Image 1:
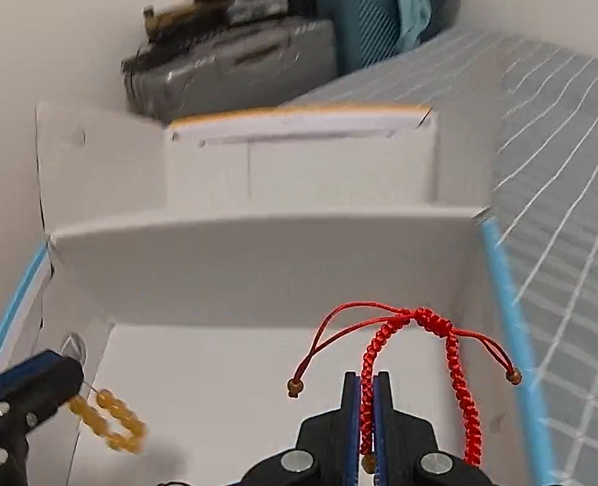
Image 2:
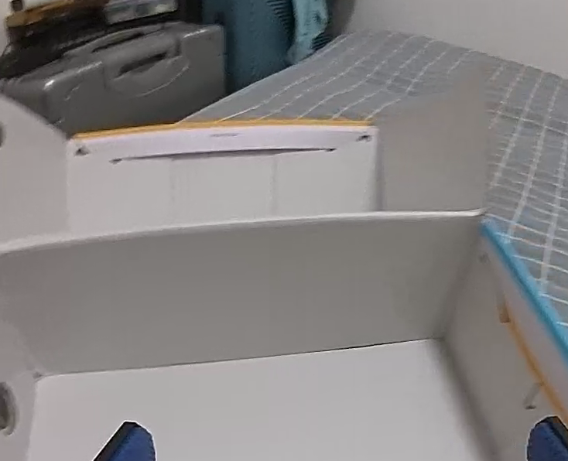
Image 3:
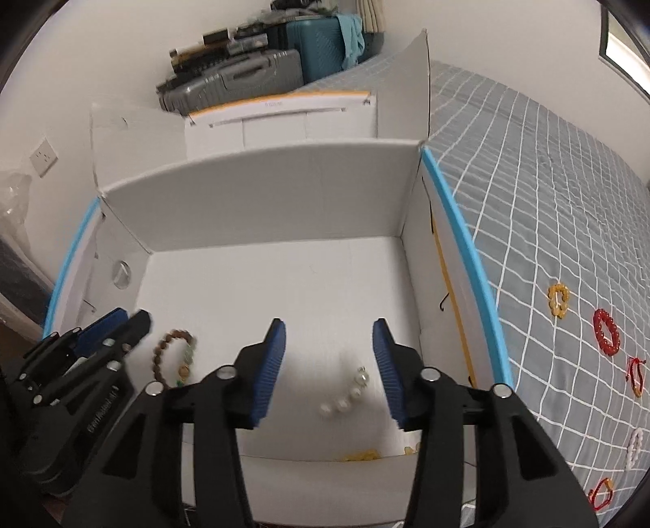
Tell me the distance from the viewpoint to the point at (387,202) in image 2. 49.8 cm
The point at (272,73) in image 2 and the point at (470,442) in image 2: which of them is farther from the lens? The point at (272,73) in image 2
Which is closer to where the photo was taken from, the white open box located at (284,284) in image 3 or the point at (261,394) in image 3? The point at (261,394) in image 3
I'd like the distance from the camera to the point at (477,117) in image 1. 24.8 cm
